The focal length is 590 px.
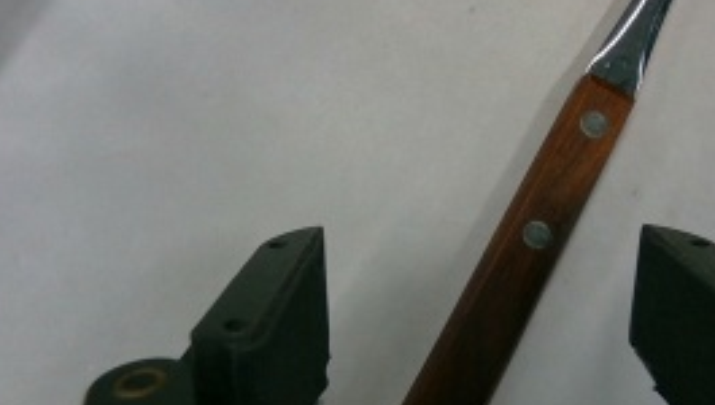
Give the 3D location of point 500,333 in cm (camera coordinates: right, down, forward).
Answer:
(3.0, 2.8, 11.9)

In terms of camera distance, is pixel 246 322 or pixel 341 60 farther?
pixel 341 60

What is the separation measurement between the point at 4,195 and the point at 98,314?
0.111ft

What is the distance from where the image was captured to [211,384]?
0.067 m

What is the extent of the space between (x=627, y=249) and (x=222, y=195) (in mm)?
91

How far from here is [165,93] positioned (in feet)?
0.453

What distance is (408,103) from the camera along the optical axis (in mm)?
133

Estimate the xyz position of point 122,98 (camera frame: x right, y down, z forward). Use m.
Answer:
(-0.052, -0.023, 0.139)

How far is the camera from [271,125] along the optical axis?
5.32 inches

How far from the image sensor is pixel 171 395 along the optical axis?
0.210 feet

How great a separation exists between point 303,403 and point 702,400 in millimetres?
56

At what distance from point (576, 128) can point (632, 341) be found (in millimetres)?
46

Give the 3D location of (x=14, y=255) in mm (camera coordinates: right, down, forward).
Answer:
(-74, 12, 137)

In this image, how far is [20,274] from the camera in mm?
136

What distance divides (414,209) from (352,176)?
0.016 metres

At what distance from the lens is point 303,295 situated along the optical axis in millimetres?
85

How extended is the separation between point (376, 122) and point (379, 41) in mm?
19

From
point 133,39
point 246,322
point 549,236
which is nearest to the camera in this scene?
point 246,322

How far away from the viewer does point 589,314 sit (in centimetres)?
12.4

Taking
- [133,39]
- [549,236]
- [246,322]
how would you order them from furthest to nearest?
[133,39]
[549,236]
[246,322]

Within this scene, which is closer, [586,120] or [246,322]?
[246,322]

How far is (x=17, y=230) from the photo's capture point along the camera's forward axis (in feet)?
0.451

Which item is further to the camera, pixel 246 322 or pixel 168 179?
pixel 168 179
